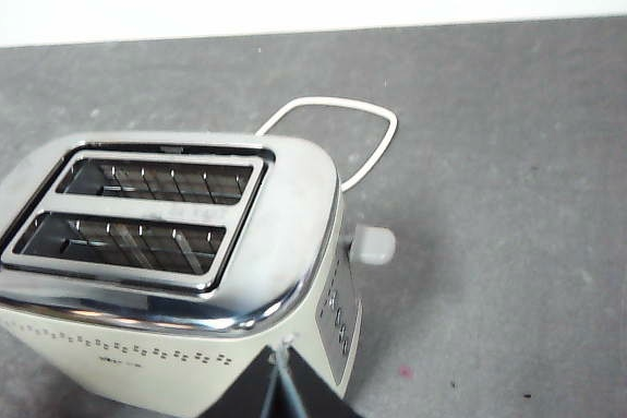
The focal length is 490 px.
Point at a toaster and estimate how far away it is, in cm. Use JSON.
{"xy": [148, 259], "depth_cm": 35.3}
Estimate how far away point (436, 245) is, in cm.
48.1
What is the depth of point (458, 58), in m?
0.65
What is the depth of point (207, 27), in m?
0.82
